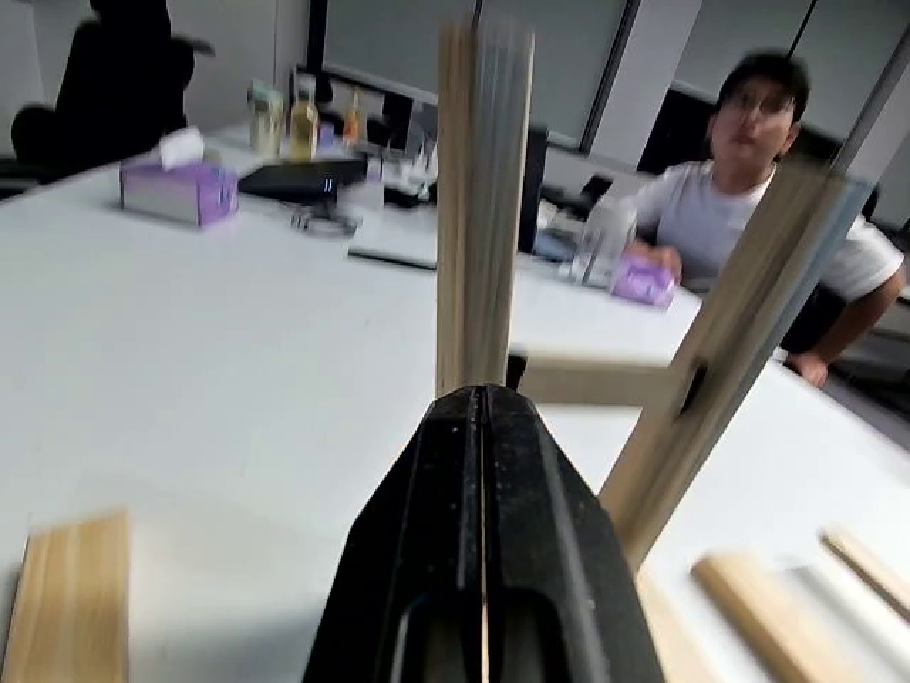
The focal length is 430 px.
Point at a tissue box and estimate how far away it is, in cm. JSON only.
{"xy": [194, 192], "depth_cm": 53.2}
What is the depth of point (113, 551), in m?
0.18
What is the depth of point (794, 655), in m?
0.23
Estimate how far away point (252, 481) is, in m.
0.25
